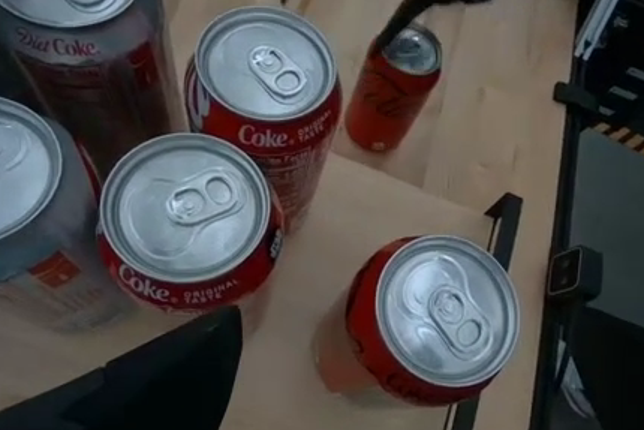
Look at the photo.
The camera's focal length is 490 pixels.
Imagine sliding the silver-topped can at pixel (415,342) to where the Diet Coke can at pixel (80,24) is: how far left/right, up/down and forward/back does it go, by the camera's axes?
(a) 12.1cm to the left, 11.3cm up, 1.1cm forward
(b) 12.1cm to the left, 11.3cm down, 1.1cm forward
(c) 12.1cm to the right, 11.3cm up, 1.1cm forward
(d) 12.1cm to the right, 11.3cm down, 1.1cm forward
a
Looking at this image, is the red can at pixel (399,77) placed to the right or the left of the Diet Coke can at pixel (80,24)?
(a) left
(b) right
b
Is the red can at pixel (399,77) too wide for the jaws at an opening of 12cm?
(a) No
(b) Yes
a
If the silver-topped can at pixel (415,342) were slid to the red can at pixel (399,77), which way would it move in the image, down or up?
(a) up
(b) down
a
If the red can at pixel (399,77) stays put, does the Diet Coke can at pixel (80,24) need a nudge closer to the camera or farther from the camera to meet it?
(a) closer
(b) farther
b
